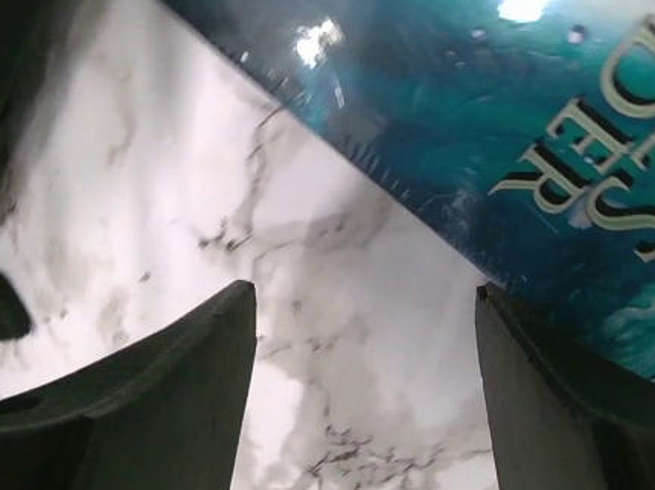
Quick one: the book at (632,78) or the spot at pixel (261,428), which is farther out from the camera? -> I'd go with the spot at pixel (261,428).
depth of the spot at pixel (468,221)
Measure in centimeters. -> Looks like 12.8cm.
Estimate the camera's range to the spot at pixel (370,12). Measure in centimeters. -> Approximately 11.5cm.
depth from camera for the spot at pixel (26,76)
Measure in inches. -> Depth: 7.8in.
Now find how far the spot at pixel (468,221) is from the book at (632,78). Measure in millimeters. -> ~45mm
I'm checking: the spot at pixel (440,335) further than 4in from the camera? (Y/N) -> Y
